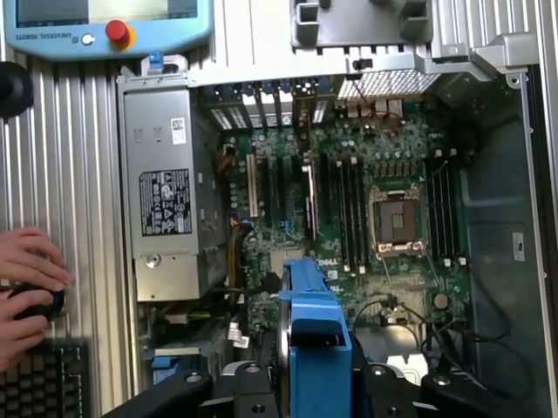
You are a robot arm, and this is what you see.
depth diff the keyboard at pixel (x=44, y=383) - point (x=208, y=190) ... 8.1 cm
depth to the teach pendant at pixel (x=105, y=26) ... 45.5 cm
the disk at pixel (x=314, y=334) range from camera ... 10.7 cm
the motherboard at pixel (x=349, y=200) z-depth ... 47.3 cm
point (x=418, y=209) camera range ... 47.5 cm
farther from viewpoint point (x=492, y=141) vs point (x=401, y=20) ... Point (x=401, y=20)
